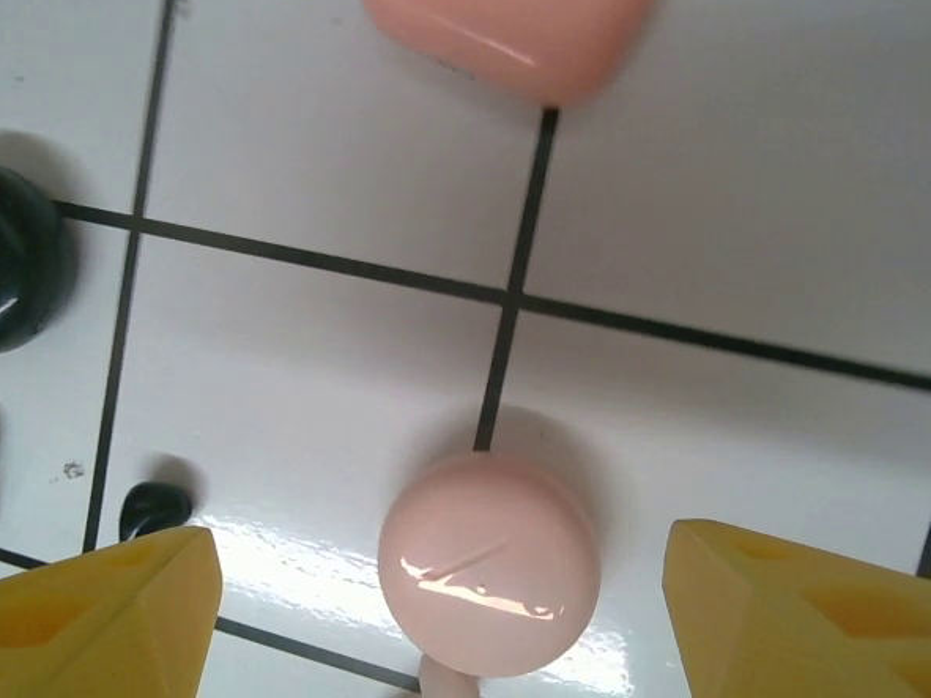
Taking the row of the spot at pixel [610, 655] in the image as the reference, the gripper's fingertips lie above it.
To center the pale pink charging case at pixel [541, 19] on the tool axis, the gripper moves 2.0 centimetres right and 7.2 centimetres up.
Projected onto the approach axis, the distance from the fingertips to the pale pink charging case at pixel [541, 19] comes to 6.8 centimetres.
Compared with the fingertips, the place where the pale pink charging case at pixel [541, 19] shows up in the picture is higher.
